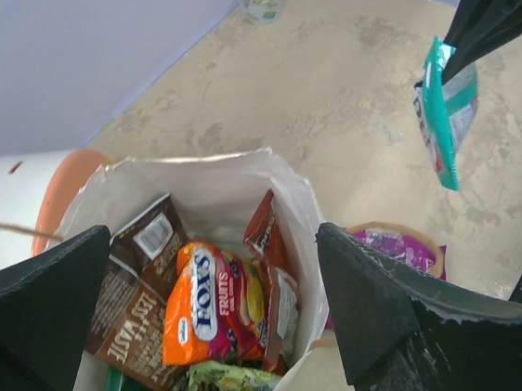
Question: Which direction and how far sideways to align the fingertips with the green packet at pixel 228,377? No need to be exact. Don't use digits.
Answer: five millimetres to the right

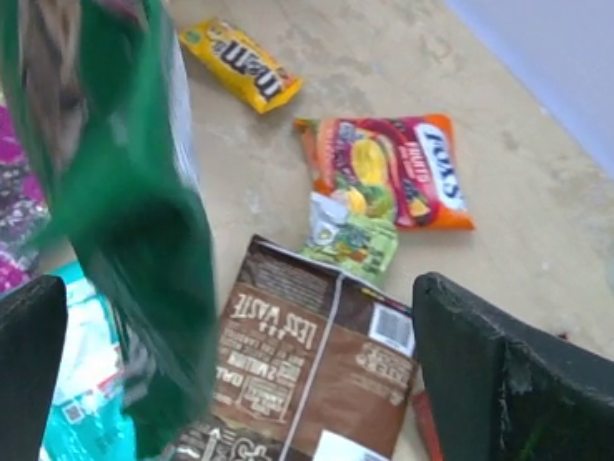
Question: Which direction and how far sideways to align the fingertips with the dark brown packet at pixel 316,348? No need to be exact. Don't use digits.
Answer: fifty-seven millimetres to the right

